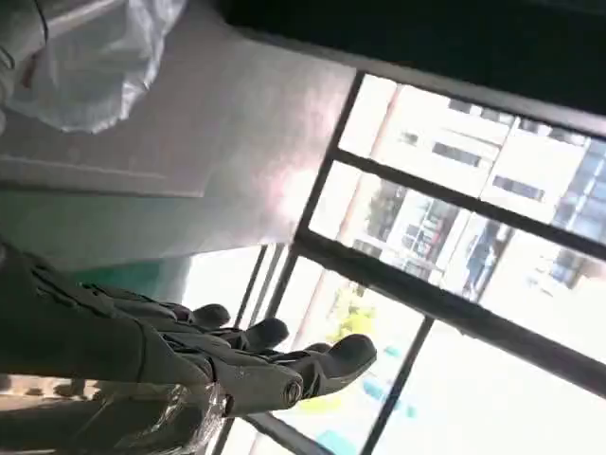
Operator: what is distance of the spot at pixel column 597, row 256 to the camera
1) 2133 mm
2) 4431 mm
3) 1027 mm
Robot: 1
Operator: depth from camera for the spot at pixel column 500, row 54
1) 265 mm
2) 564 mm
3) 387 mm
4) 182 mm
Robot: 1
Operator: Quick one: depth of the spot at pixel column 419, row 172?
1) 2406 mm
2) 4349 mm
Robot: 1
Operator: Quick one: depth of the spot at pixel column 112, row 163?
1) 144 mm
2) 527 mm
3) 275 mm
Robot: 3
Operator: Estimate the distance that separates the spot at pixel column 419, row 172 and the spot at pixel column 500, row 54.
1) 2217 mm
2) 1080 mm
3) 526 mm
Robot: 1
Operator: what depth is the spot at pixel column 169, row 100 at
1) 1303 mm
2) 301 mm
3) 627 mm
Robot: 2
